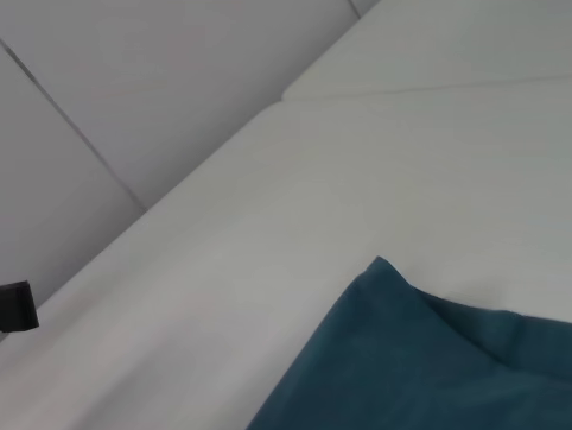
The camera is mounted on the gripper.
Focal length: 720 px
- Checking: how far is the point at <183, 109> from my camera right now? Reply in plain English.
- The z-distance from the camera to the point at <183, 109> is 0.904 m.
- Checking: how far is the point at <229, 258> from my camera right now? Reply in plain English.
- The z-distance from the camera to the point at <229, 258> is 0.611 m.
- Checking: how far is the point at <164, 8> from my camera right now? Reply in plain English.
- The z-distance from the camera to the point at <164, 8> is 0.871 m.
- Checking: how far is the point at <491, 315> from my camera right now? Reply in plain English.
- The z-distance from the camera to the point at <491, 315> is 0.356 m.
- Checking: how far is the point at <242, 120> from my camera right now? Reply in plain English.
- The z-distance from the camera to the point at <242, 120> is 0.936 m.
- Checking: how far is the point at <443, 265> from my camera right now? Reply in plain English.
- The z-distance from the camera to the point at <443, 265> is 0.422 m.
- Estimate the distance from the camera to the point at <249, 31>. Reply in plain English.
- The distance between the lens and the point at <249, 31> is 0.922 m.
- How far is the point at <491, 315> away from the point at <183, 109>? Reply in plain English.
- The straight-line distance between the point at <491, 315> and the point at <183, 109> is 0.622 m.
